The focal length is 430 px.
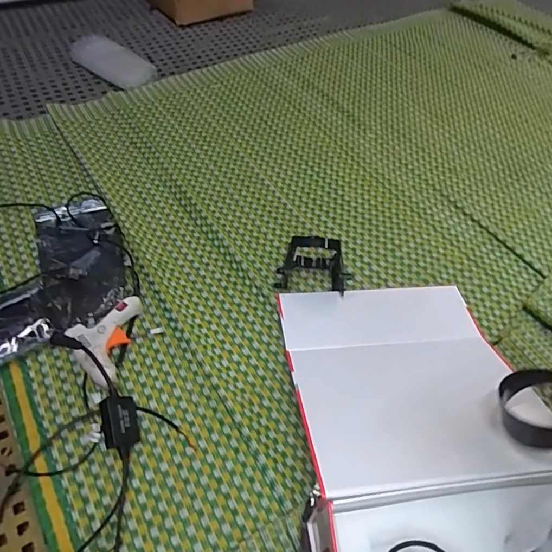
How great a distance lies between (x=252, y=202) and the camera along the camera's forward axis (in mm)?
781

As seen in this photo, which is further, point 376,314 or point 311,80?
point 311,80

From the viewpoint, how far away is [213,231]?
0.715 meters

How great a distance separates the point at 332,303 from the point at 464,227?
1.028 ft

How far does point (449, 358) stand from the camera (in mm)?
573

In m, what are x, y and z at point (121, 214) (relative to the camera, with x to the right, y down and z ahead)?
(-0.253, -0.101, 0.710)

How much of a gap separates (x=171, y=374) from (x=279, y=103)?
25.98 inches

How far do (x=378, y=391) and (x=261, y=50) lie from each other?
3.046 feet

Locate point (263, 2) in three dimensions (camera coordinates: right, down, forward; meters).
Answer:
(-0.034, -0.759, 1.202)

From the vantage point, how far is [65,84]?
3.221 ft

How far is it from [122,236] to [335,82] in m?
0.647

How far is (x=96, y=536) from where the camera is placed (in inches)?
17.98

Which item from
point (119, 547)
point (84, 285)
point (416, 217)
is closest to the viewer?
point (119, 547)

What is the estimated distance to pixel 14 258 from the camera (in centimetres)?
66.6

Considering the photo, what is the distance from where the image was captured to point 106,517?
18.49 inches

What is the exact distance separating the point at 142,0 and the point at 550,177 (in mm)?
1166

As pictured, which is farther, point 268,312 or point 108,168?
point 108,168

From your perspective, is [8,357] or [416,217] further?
[416,217]

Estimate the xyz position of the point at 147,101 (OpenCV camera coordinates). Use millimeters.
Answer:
(-277, -378, 935)

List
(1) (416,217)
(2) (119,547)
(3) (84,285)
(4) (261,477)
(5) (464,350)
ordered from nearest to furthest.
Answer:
(2) (119,547) < (4) (261,477) < (5) (464,350) < (3) (84,285) < (1) (416,217)

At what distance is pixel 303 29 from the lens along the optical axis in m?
1.145

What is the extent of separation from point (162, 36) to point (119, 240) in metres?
0.713

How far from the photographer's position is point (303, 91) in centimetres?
99.1
